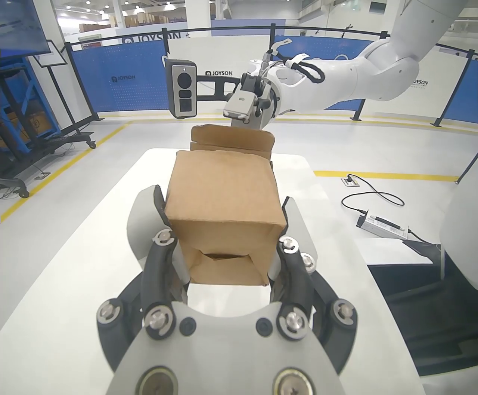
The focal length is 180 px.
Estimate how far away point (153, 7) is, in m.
3.316
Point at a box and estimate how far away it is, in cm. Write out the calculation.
Pixel: (224, 213)
Edges: (166, 202), (281, 207)
Apparent span = sqrt((281 - 166)**2 + (207 - 202)**2) = 115 px
Physical span ~ 6.5 cm
Depth = focal length * physical span / apparent span = 180 * 6.5 / 115 = 10.2 cm
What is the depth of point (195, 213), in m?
0.095
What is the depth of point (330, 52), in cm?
227.2
